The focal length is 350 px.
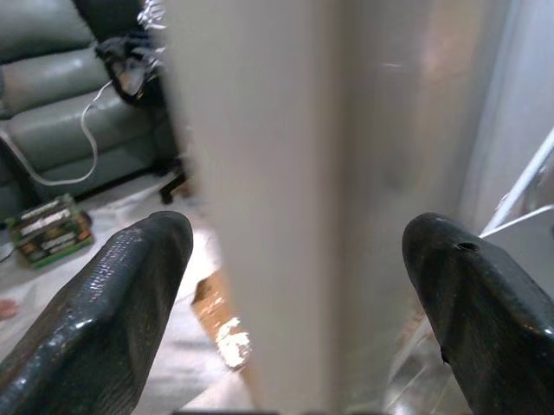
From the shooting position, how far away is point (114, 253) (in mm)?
69

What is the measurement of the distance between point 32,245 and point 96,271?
1.515 m

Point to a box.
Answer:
[48, 229]

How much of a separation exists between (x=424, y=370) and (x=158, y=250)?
933 millimetres

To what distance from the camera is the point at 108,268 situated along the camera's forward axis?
6.5 centimetres

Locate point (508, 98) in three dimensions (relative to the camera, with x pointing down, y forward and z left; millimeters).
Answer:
(-256, 839, -549)

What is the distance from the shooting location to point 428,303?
8.9 centimetres

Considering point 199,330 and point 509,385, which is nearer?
point 509,385

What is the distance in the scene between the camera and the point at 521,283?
6.6cm

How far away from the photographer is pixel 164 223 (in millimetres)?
86

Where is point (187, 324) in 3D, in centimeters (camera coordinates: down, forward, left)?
(34.3, 102.0, 26.4)

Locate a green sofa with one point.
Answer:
(60, 112)

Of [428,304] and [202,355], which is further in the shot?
[202,355]

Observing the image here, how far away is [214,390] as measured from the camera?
0.857m

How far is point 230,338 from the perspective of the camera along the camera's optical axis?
0.966 metres

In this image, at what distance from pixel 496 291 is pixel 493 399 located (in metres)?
0.021

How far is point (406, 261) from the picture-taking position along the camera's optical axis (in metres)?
0.101
